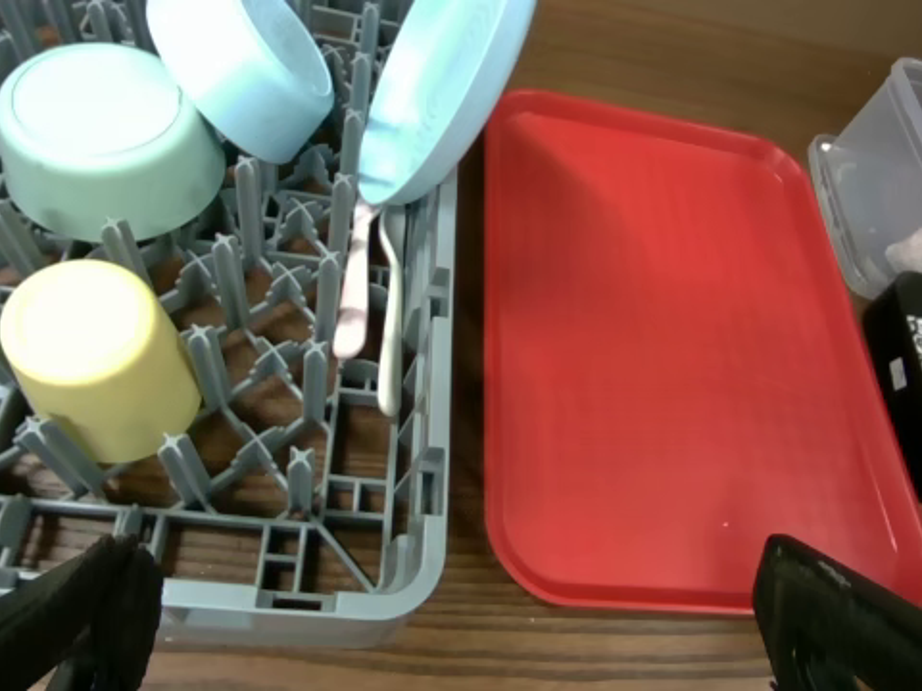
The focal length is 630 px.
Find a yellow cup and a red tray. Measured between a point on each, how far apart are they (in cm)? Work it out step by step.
Yellow cup: pixel (93, 344), depth: about 24.0 cm
Red tray: pixel (690, 434), depth: about 41.8 cm
Offset across the image: about 30.4 cm
Depth offset = 41.8 - 24.0 = 17.8 cm
Distance = sqrt(offset across the image^2 + depth offset^2) = sqrt(30.4^2 + 17.8^2) = 35.2 cm
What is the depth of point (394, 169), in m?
0.41
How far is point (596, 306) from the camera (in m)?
0.45
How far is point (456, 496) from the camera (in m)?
0.36
